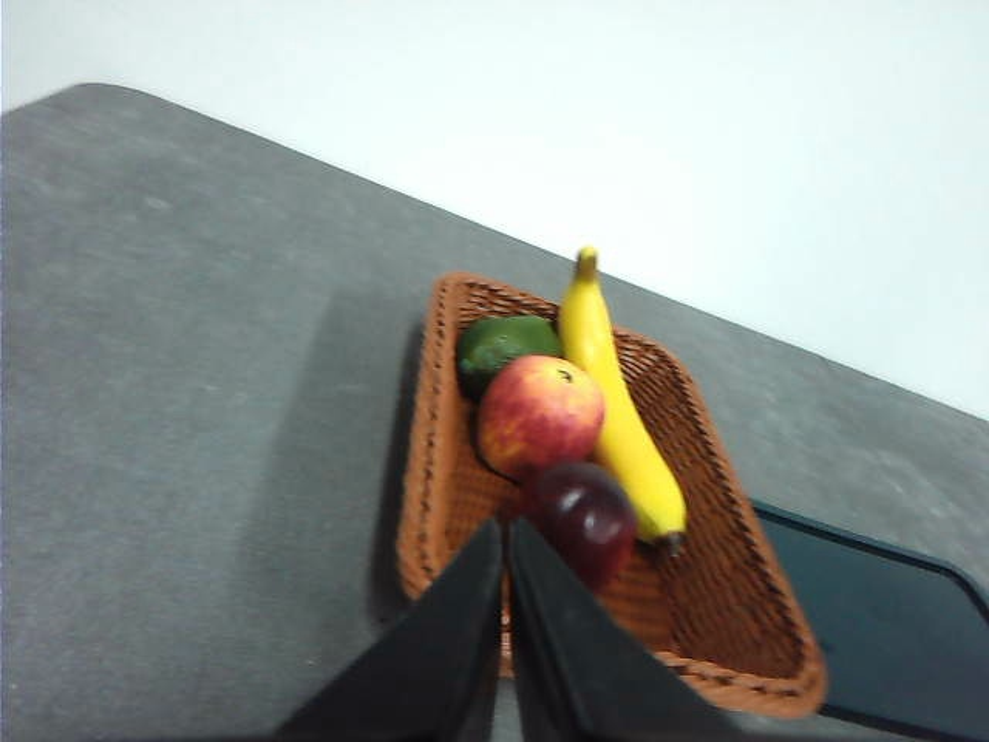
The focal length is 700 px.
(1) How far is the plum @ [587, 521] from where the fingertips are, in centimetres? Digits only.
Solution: 20.3
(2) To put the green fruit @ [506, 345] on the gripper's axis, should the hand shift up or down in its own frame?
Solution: down
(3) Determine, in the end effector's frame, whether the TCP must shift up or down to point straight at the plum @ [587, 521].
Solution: down
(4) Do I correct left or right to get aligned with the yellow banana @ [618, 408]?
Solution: right
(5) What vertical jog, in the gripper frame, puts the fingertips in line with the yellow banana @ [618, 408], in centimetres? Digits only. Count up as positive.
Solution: -10.1
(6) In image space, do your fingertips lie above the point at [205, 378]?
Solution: No.
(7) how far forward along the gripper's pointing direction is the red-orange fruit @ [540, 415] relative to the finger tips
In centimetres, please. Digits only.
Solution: 23.4
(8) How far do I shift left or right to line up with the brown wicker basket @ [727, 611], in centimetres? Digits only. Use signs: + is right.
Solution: 10.9
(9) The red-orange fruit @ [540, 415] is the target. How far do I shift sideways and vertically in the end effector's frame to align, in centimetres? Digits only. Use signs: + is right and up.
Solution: [1.7, -8.0]
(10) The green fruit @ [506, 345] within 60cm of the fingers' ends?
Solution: Yes.
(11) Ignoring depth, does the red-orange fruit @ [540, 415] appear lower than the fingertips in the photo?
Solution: No.
